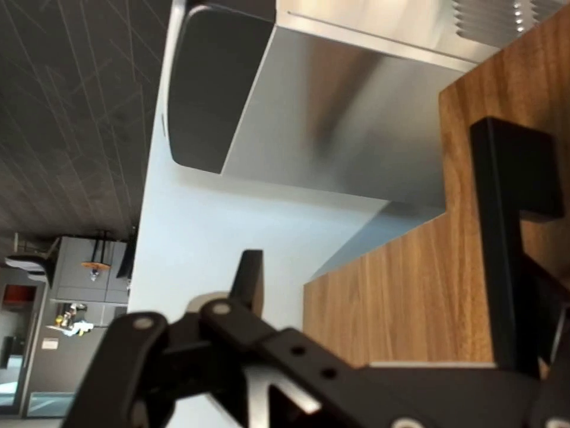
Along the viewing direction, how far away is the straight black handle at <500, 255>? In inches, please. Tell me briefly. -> I'd say 5.7 inches.
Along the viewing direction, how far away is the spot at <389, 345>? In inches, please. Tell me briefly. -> I'd say 18.7 inches.
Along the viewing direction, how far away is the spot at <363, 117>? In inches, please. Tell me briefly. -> I'd say 21.3 inches.
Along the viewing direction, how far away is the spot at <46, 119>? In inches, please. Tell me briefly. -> I'd say 118.7 inches.
